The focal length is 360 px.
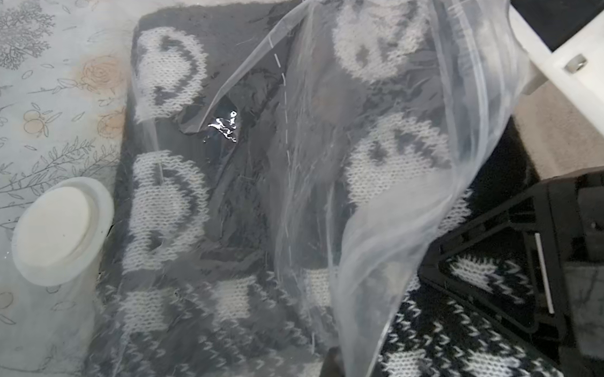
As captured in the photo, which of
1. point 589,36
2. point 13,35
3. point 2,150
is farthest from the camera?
point 13,35

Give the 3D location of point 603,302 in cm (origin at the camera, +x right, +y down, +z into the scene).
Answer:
(8.6, 3.1, 9.7)

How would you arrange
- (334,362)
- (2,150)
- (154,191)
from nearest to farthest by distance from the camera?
(334,362)
(154,191)
(2,150)

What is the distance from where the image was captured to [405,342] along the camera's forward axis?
0.591 ft

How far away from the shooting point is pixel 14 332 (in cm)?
21.5

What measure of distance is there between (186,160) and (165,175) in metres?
0.014

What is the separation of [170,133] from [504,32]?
191 mm

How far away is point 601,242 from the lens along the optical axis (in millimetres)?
95

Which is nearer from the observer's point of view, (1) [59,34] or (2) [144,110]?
(2) [144,110]

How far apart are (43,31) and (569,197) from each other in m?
0.330

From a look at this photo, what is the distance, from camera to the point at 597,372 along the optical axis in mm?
102

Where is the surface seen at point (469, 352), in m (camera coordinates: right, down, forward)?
(0.080, 0.072, 0.170)

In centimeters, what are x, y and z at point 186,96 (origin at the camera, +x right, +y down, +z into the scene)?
(-7.3, -5.7, 24.1)

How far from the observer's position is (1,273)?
0.729 feet

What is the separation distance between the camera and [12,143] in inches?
9.60

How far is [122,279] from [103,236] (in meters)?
0.035

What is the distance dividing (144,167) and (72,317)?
0.272 feet

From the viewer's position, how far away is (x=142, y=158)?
0.227m

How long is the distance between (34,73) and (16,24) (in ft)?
0.132

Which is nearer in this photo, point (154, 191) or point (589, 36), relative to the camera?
point (589, 36)

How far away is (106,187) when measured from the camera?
240 mm

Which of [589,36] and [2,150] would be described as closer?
[589,36]

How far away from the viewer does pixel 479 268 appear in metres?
0.163
